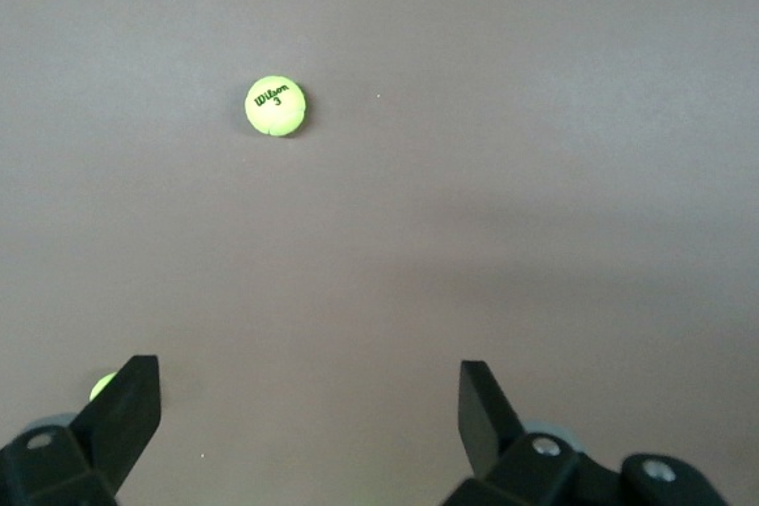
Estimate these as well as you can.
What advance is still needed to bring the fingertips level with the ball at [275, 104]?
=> 16.1 inches
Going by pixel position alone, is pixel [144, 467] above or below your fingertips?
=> below
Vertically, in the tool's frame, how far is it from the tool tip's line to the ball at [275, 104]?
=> up by 5.0 inches
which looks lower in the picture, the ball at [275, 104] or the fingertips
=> the fingertips
